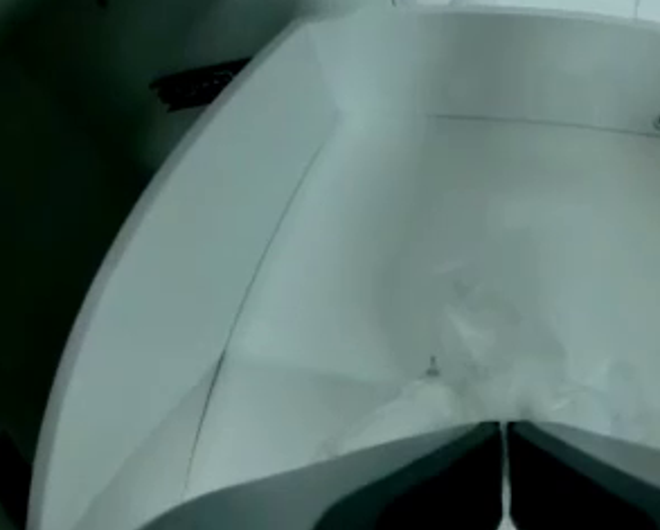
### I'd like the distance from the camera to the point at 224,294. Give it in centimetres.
20.0 centimetres or so.

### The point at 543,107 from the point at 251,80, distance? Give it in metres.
Best guess: 0.182 metres.

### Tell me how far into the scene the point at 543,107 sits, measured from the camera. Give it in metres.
0.179 metres or so.

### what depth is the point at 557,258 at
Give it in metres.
I'd say 0.146 metres.

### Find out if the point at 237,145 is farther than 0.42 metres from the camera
no

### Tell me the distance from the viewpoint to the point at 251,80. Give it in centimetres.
Looks like 18.9 centimetres.

